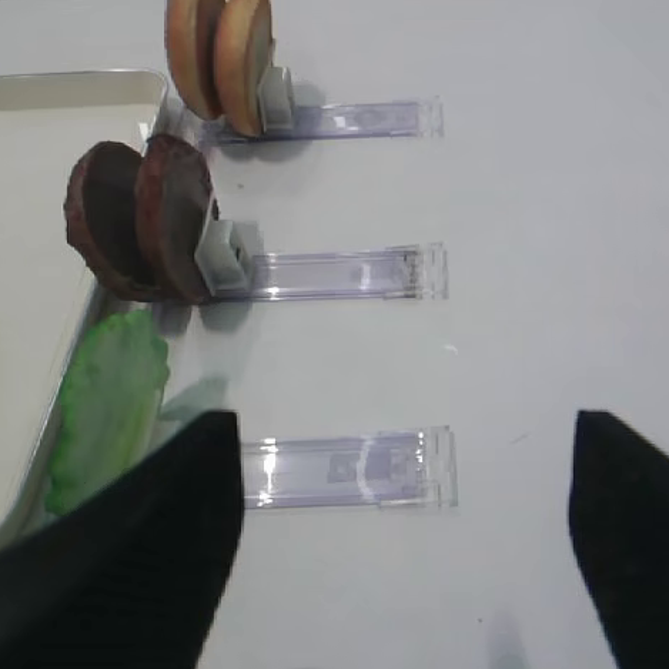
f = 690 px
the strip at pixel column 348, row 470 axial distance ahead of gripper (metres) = 0.187
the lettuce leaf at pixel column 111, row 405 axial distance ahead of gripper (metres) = 0.152
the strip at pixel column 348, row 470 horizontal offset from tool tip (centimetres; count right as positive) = -2.8
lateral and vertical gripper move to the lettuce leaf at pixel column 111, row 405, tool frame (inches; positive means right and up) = (-4.8, -2.9)
